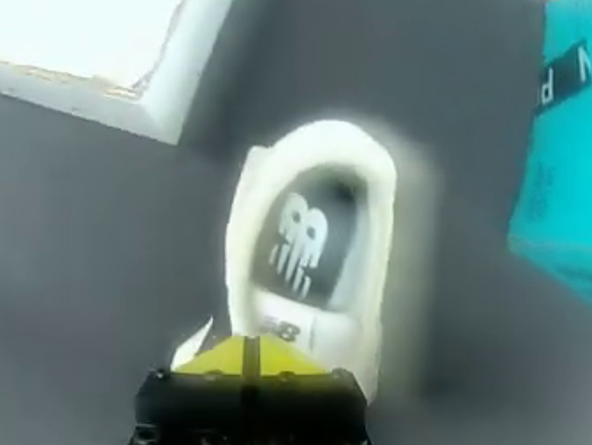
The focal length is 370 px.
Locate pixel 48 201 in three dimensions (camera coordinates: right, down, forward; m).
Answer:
(-0.183, -0.013, 0.232)

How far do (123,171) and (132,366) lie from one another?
5.73 inches

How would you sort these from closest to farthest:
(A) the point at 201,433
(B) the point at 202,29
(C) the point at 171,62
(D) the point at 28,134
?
(A) the point at 201,433
(C) the point at 171,62
(B) the point at 202,29
(D) the point at 28,134

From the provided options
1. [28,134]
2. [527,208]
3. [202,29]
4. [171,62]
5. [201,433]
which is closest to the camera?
[201,433]

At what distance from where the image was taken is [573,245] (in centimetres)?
20.8

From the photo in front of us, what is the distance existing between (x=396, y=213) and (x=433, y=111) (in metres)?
0.089

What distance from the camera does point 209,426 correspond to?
6.6 centimetres

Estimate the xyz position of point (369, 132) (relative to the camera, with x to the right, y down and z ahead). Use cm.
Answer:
(5.6, -6.6, 26.7)

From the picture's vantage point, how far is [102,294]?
9.46 inches

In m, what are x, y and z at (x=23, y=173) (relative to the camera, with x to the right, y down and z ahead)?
(-0.208, -0.035, 0.227)

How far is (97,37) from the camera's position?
0.463ft

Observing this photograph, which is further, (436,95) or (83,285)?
(436,95)

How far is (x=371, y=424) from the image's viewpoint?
27.5cm

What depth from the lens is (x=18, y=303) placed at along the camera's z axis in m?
0.229

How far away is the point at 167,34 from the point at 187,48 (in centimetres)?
3.9

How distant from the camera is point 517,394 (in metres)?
0.299

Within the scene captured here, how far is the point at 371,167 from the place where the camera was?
0.150m

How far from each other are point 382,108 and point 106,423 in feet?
1.091

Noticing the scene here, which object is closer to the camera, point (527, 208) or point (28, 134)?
point (28, 134)

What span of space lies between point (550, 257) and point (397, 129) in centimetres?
16.9

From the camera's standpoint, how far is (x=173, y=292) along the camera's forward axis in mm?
248

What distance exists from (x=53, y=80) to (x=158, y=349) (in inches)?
7.65

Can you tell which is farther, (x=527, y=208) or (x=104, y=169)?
(x=527, y=208)
